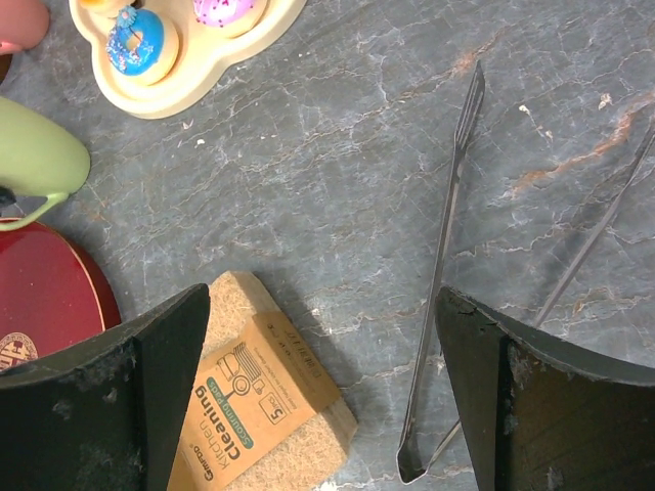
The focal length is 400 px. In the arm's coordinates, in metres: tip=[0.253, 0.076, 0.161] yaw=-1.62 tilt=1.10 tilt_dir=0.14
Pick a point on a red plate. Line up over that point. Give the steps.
Red plate: pixel (41, 297)
Where the gripper would land: (394, 305)
Offset right in the picture ≈ -0.358 m
Offset up in the picture ≈ 0.014 m
Picture right, in the arm's axes = (cos(yaw), sin(yaw)) = (cos(-1.62), sin(-1.62)) = (-0.049, -0.999)
Picture up, in the arm's axes = (-sin(yaw), cos(yaw)) = (0.999, -0.049)
Move = offset right × picture right + offset up × picture up = -0.358 × (-0.049, -0.999) + 0.014 × (0.999, -0.049) = (0.032, 0.357) m
New position = tip + move = (0.253, 0.076) + (0.032, 0.357) = (0.285, 0.433) m
Distance to move = √(0.032² + 0.357²) = 0.358 m
Already lined up (within 0.02 m)? 0.358 ≥ 0.02, so no
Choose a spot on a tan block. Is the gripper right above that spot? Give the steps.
Tan block: pixel (257, 400)
Where the gripper would land: (394, 305)
Offset right in the picture ≈ -0.080 m
Offset up in the picture ≈ -0.060 m
Picture right, in the arm's axes = (cos(yaw), sin(yaw)) = (cos(-1.62), sin(-1.62)) = (-0.049, -0.999)
Picture up, in the arm's axes = (-sin(yaw), cos(yaw)) = (0.999, -0.049)
Move = offset right × picture right + offset up × picture up = -0.080 × (-0.049, -0.999) + (-0.060) × (0.999, -0.049) = (-0.056, 0.083) m
New position = tip + move = (0.253, 0.076) + (-0.056, 0.083) = (0.197, 0.159) m
Distance to move = √((-0.056)² + 0.083²) = 0.100 m
Lined up (within 0.02 m)? 0.100 ≥ 0.02, so no
